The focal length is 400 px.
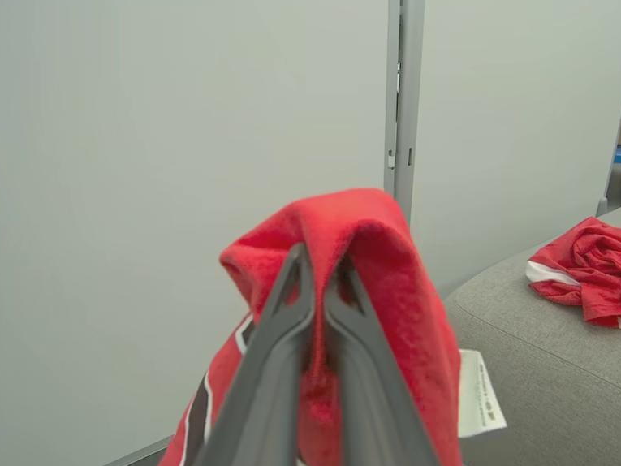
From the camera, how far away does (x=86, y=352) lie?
21.12 inches

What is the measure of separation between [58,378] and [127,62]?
0.426m

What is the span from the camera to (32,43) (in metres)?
0.400

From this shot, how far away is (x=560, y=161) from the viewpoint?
3.549 ft

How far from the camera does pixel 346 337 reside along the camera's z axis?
75 mm

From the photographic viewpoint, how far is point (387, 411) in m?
0.063

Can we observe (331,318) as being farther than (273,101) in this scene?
No

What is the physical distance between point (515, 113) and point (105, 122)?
85.8cm

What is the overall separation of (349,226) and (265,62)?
1.734ft

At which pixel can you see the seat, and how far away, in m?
(598,377), 0.407 m

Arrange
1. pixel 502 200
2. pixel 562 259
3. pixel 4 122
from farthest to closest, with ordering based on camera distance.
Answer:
pixel 502 200 → pixel 562 259 → pixel 4 122

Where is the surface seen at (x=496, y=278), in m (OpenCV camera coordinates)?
(0.275, 0.066, 0.582)

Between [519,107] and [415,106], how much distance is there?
33.8 centimetres

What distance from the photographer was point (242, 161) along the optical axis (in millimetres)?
582

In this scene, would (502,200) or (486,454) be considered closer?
(486,454)

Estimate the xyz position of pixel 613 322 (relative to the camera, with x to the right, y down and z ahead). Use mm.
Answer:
(345, 102, 441)

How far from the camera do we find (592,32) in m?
0.986

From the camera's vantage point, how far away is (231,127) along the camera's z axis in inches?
21.93
